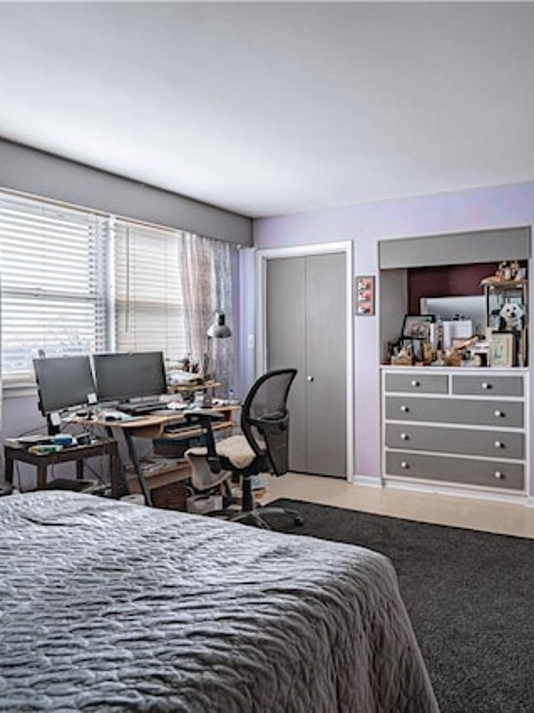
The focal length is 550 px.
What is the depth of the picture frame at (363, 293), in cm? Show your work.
Opposite edges: (364, 275), (364, 316)
Physical span ~ 35.1 cm
Apparent span = 316 - 275 = 41 px
Distance from the camera = focal length * physical span / apparent span = 550 * 35.1 / 41 = 470.9 cm
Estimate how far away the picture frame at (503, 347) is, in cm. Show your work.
Opposite edges: (501, 332), (501, 367)
Physical span ~ 26.9 cm
Apparent span = 367 - 332 = 35 px
Distance from the camera = focal length * physical span / apparent span = 550 * 26.9 / 35 = 422.7 cm
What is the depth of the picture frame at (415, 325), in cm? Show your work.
Opposite edges: (403, 322), (434, 322)
Physical span ~ 27.5 cm
Apparent span = 434 - 403 = 31 px
Distance from the camera = focal length * physical span / apparent span = 550 * 27.5 / 31 = 487.9 cm
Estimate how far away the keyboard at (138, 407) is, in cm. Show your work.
Opposite edges: (116, 408), (167, 405)
Physical span ~ 33.7 cm
Apparent span = sqrt((167 - 116)**2 + (408 - 405)**2) = 51 px
Distance from the camera = focal length * physical span / apparent span = 550 * 33.7 / 51 = 363.4 cm
